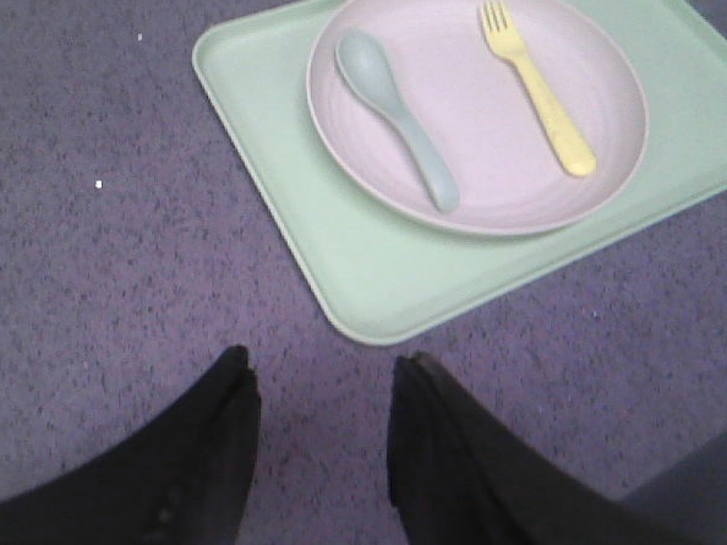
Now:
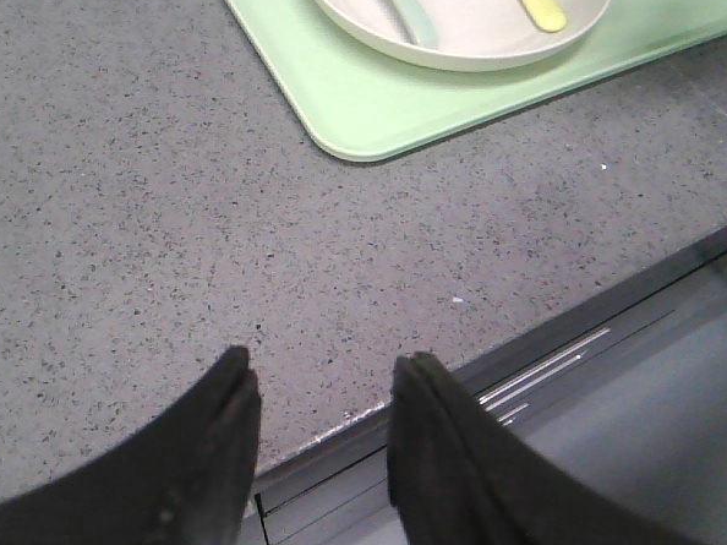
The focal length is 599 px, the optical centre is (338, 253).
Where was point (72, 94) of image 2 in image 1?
[74, 262]
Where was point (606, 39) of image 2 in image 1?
[634, 177]
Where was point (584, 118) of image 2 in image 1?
[612, 278]
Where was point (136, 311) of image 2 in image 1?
hidden
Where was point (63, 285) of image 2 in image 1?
hidden
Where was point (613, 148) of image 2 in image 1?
[643, 317]
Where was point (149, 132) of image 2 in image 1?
[156, 309]
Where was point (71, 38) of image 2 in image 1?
[71, 189]
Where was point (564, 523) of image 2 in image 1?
on the gripper
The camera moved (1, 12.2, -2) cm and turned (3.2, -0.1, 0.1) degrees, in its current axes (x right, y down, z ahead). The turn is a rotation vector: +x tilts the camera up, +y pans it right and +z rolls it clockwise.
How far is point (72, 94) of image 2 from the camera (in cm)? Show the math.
Same point in image 1: (74, 262)
Lens distortion: small
Corrected for the turn = (74, 262) rotated by (-3.2, 0.1, -0.1) degrees = (75, 296)
Shift in y = 296 - 94 = 202 px
Pixels from centre = 296 - 253 = 43 px
Depth = (focal length * move down - pixels from centre * move ahead) / shift = (599 * 12.2 - 43 * (-2)) / 202 = (7307.8 - (-86)) / 202 = 7393.8 / 202 = 36.6 cm
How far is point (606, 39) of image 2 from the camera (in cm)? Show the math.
Same point in image 1: (634, 177)
Lens distortion: small
Corrected for the turn = (634, 177) rotated by (-3.2, 0.1, -0.1) degrees = (634, 210)
Shift in y = 210 - 39 = 171 px
Pixels from centre = 210 - 253 = -43 px
Depth = (focal length * move down - pixels from centre * move ahead) / shift = (599 * 12.2 - (-43) * (-2)) / 171 = (7307.8 - 86) / 171 = 7221.8 / 171 = 42.2 cm
